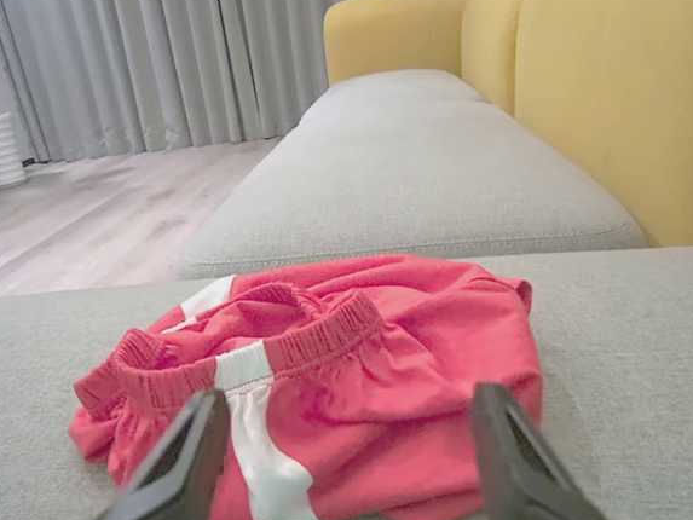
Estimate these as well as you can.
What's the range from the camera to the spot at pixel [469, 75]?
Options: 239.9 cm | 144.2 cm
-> 239.9 cm
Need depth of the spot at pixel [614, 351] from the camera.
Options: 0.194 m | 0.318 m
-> 0.318 m
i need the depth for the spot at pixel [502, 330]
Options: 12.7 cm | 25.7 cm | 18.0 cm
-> 25.7 cm
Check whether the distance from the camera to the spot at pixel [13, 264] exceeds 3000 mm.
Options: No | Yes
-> No
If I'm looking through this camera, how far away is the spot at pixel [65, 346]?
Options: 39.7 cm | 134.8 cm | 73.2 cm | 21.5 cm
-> 39.7 cm
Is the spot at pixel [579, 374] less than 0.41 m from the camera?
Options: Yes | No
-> Yes
